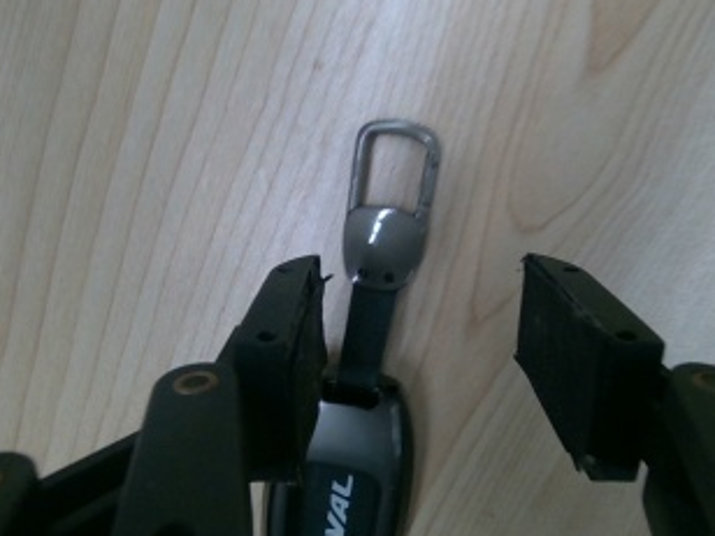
Question: Camera-to-grey metal clip seen at (395, 198) range?
Answer: 13.4 cm.

Question: Distance of the dark key fob seen at (356, 476) from the lens?
Answer: 14.1 cm.

Question: What's the camera's distance to point (159, 149)?
Answer: 14.0 cm.

Question: What distance is point (275, 374) from the camera at?
Answer: 7.4 cm.

Question: What's the distance from my viewpoint to point (286, 149)?
Answer: 13.5 cm.

